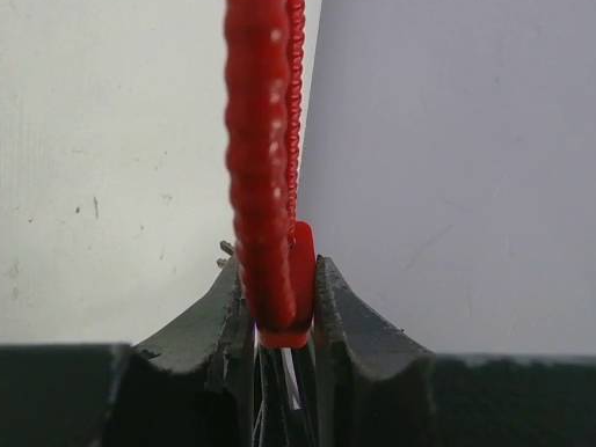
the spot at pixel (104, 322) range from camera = 0.320 metres
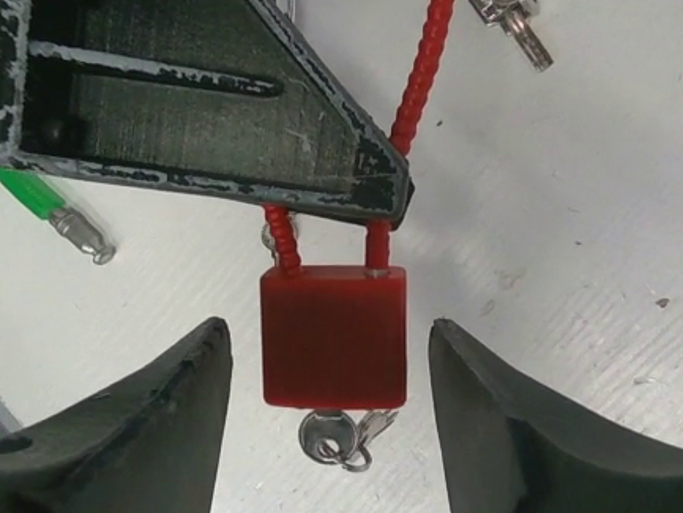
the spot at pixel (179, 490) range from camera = 0.098 metres
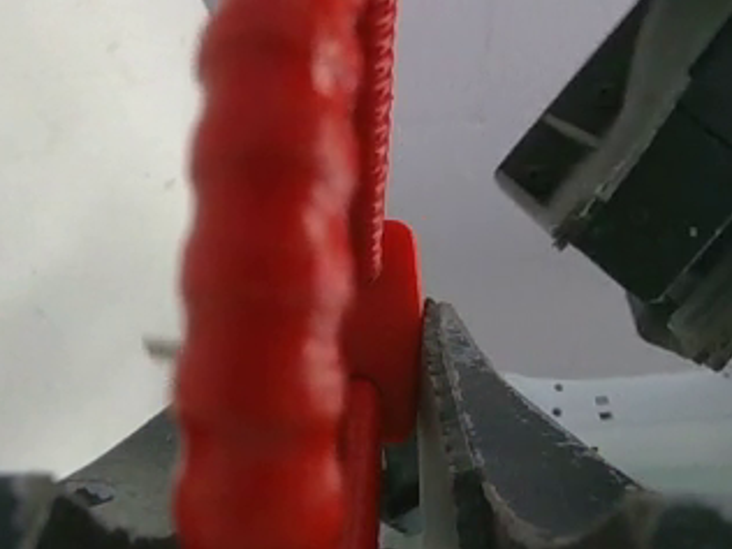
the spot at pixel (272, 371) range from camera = 0.063 metres
